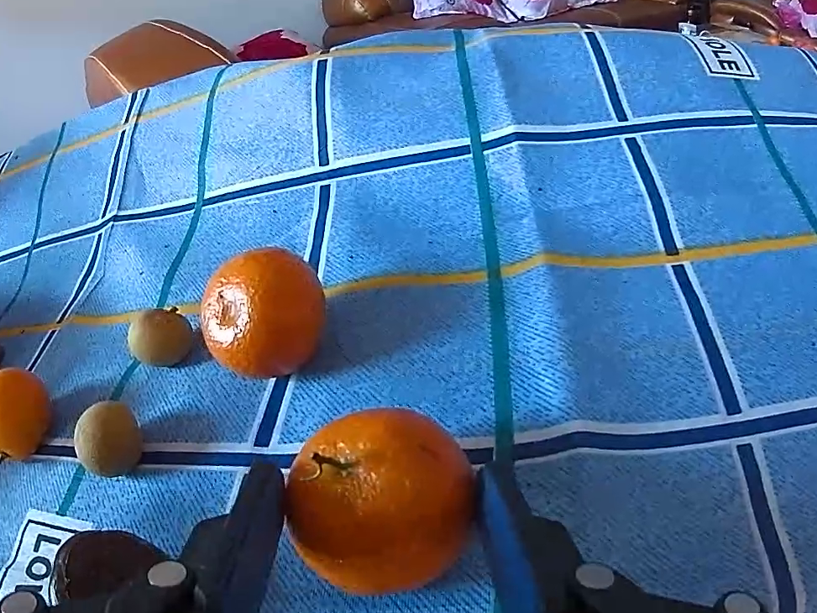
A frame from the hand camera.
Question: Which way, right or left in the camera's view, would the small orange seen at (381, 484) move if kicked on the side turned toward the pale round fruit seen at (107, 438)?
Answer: Right.

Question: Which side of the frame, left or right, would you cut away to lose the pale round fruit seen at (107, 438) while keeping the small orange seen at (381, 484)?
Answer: Left.

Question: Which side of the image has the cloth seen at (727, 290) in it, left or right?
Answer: Right.

